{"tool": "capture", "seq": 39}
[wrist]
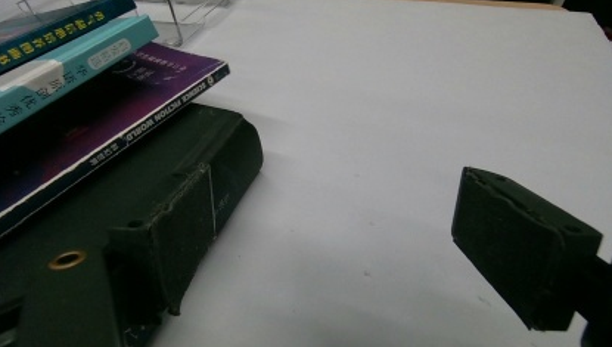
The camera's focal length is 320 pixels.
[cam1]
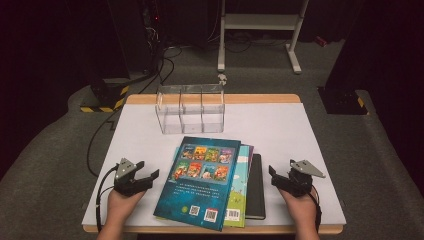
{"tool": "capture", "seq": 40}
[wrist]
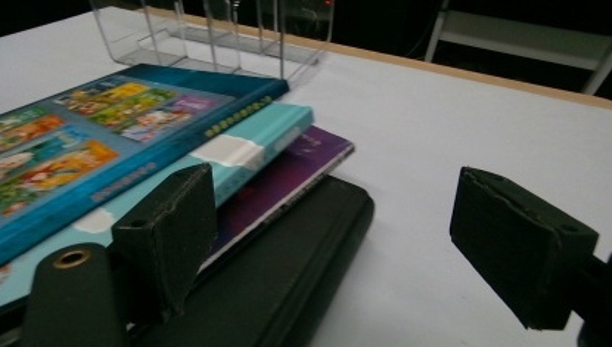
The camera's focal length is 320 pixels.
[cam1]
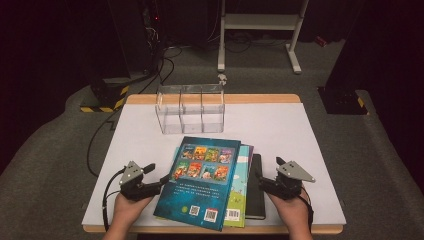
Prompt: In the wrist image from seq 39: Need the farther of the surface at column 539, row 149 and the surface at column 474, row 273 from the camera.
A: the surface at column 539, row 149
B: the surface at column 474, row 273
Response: A

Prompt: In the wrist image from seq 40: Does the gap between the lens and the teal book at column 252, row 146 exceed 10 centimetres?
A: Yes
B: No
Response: A

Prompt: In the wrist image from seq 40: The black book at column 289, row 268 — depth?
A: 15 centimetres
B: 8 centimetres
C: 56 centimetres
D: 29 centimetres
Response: A

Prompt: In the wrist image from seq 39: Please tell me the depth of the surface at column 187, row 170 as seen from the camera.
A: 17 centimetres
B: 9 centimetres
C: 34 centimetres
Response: B

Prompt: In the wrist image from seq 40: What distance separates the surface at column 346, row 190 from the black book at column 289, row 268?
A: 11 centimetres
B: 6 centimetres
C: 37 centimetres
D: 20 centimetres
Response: B

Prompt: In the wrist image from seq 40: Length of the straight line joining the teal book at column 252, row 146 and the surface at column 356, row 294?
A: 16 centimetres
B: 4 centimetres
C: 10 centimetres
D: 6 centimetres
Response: C

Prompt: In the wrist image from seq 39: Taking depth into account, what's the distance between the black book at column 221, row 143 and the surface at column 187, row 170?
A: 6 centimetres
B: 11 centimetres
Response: A

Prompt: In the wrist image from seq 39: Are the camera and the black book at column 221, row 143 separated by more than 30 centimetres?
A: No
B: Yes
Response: A

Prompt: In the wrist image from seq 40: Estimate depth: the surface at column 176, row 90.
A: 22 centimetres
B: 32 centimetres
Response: A

